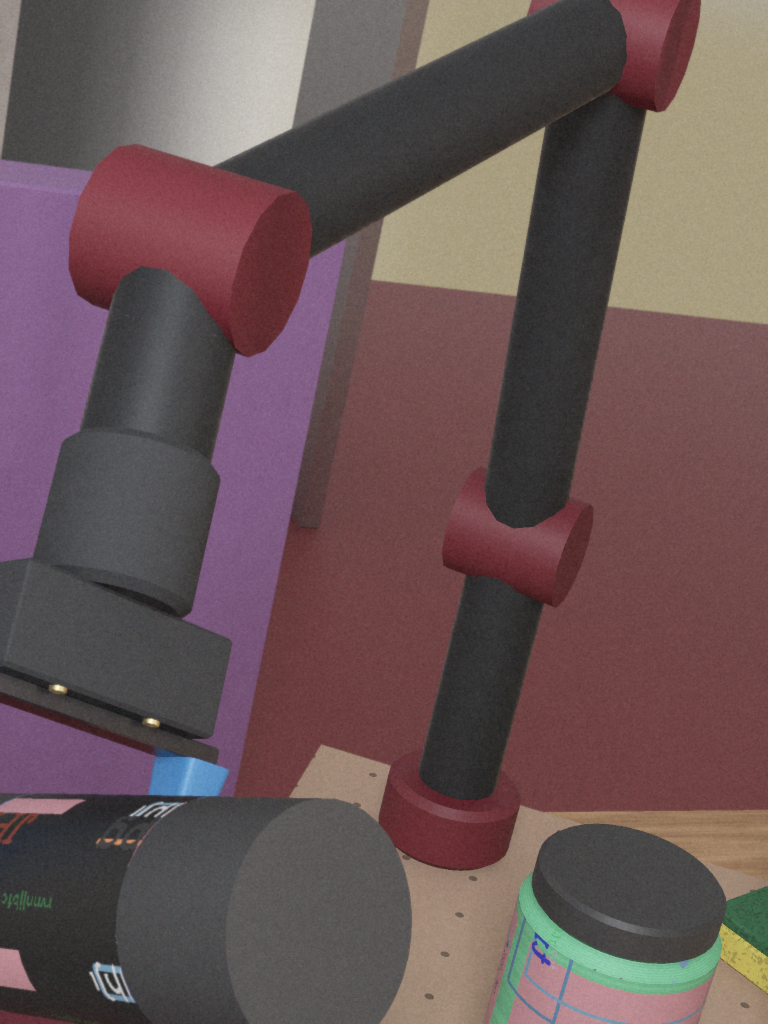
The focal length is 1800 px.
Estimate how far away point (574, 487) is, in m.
4.129
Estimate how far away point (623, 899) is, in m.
0.660
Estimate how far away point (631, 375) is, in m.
5.122
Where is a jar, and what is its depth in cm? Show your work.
Pixel: (610, 933)
Endpoints: (513, 913), (715, 969)
Size in pixels = √((715 − 513)² + (969 − 913)²) = 210 px
Real size ≈ 7.7 cm
Distance = focal length × real size ÷ size in pixels = 1800 × 7.7 ÷ 210 = 66.0 cm
